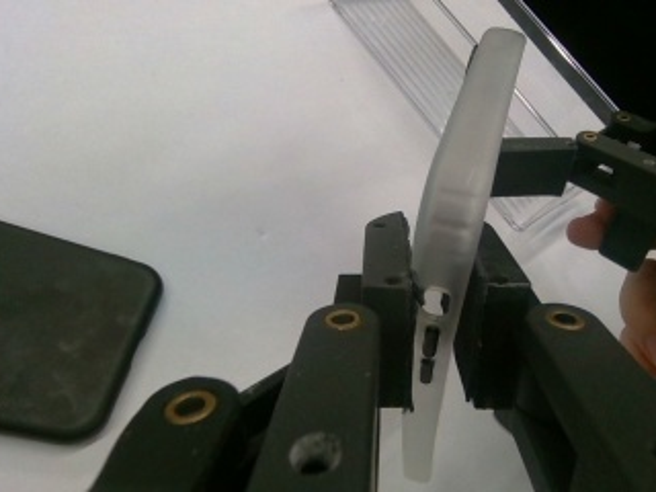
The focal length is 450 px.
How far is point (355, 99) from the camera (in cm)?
32.9
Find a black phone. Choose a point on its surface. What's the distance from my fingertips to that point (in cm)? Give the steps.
Where the fingertips would meet: pixel (419, 254), depth ≈ 11.2 cm
Black phone: pixel (33, 331), depth ≈ 17.4 cm
Ahead = object depth − fingertip depth = 17.4 − 11.2 = 6.2 cm
Right of the fingertips ≈ -14.6 cm
Down from the fingertips ≈ 3.1 cm
Distance = √(ahead² + right² + down²) = √(6.2² + (-14.6)² + 3.1²) = 16.2 cm
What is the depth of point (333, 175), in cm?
28.8
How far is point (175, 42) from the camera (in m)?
0.284
